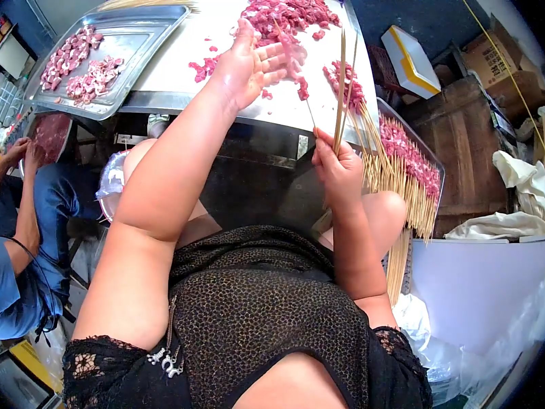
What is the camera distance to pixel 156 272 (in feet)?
0.649

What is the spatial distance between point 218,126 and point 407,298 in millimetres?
937

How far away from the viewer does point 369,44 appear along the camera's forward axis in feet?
2.379

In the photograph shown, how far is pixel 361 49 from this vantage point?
0.412 metres

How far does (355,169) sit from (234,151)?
637 millimetres

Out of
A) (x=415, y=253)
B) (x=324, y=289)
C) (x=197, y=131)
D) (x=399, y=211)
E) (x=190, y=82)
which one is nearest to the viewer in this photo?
(x=197, y=131)

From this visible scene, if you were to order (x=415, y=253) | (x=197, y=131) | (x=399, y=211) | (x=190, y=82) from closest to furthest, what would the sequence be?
(x=197, y=131) < (x=190, y=82) < (x=399, y=211) < (x=415, y=253)

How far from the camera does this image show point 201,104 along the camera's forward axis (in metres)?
0.220

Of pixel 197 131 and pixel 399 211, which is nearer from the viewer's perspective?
pixel 197 131

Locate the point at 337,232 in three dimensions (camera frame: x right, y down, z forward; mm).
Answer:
(109, 46, 334)

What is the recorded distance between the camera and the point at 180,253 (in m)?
0.312

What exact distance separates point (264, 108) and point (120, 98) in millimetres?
258

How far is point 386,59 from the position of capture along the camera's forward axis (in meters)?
0.729

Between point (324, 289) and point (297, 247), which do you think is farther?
point (297, 247)

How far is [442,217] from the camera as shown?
74.1cm

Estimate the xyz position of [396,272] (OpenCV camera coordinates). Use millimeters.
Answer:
(492, 268, 694)

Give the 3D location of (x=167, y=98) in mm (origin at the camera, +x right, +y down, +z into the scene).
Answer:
(-186, -191, 308)

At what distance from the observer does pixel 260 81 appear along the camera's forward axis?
0.888 feet

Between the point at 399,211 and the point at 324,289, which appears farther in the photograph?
the point at 399,211

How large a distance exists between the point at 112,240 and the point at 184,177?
0.375 ft

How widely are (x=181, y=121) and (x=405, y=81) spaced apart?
0.951 metres

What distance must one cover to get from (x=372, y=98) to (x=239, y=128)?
594 millimetres

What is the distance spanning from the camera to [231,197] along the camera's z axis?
88.7 centimetres
